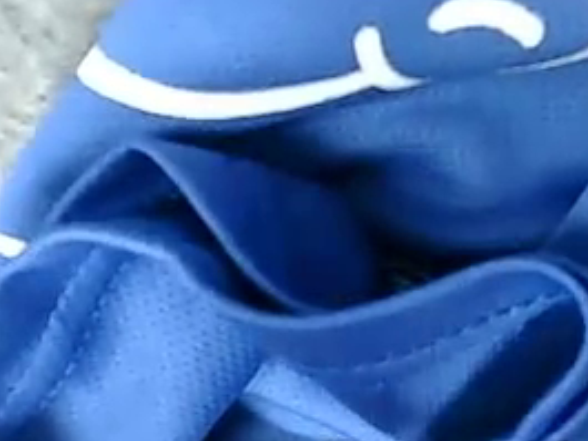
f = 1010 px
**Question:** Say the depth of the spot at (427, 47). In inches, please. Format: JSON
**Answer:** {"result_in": 4.9}

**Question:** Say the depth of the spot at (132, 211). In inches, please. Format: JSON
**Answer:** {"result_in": 5.4}

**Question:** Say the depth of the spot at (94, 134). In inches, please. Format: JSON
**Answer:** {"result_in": 5.4}

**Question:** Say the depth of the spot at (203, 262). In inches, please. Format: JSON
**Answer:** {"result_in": 5.1}

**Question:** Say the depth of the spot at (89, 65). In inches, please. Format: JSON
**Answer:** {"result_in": 5.3}

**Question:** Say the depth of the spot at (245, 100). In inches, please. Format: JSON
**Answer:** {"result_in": 5.2}

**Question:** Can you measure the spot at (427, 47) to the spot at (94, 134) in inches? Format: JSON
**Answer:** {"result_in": 1.8}

